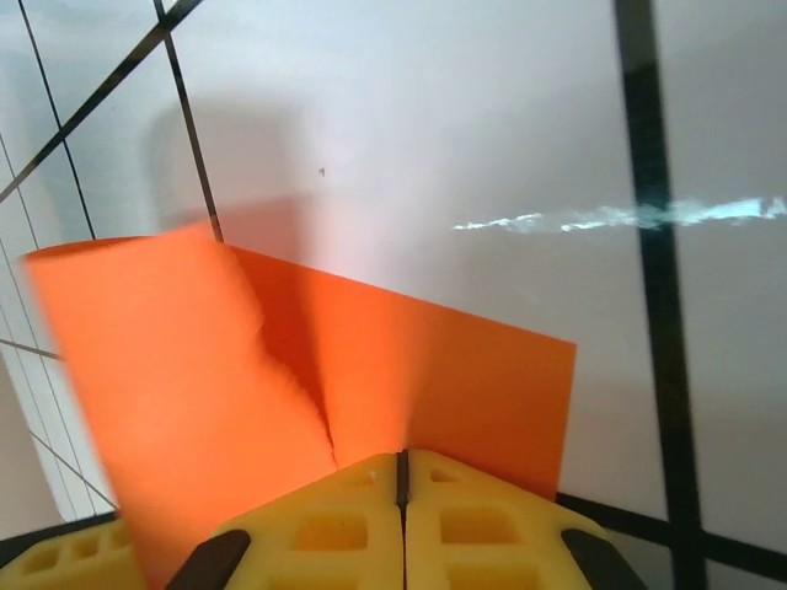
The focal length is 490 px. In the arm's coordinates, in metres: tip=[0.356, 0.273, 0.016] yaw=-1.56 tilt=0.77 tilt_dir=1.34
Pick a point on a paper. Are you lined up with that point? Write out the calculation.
Paper: at (429, 370)
Where the gripper would land if lowered straight down: (414, 471)
Error right in the image ≈ 0.004 m
Error up in the image ≈ 0.023 m
Image right, in the arm's axes = (cos(yaw), sin(yaw)) = (cos(-1.56), sin(-1.56)) = (0.011, -1.000)
Image up, in the arm's axes = (-sin(yaw), cos(yaw)) = (1.000, 0.011)
Move = error right × image right + error up × image up = 0.004 × (0.011, -1.000) + 0.023 × (1.000, 0.011) = (0.023, -0.004) m
New position = tip + move = (0.356, 0.273) + (0.023, -0.004) = (0.379, 0.269) m
Length of the move = √(0.023² + (-0.004)²) = 0.023 m
Lined up (within 0.02 m)? 0.023 ≥ 0.02, so no
